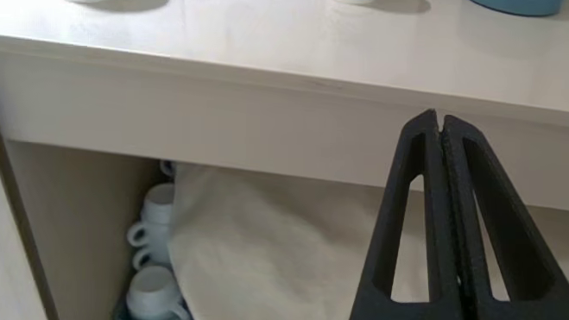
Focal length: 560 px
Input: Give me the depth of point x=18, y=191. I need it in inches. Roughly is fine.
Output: 23 in
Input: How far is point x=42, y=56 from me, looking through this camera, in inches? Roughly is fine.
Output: 20 in
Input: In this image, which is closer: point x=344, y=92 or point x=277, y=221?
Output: Point x=344, y=92
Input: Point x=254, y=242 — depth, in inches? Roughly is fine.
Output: 30 in
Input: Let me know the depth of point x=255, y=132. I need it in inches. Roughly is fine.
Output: 20 in
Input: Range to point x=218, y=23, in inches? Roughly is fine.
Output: 21 in
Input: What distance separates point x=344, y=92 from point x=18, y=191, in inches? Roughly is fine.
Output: 13 in
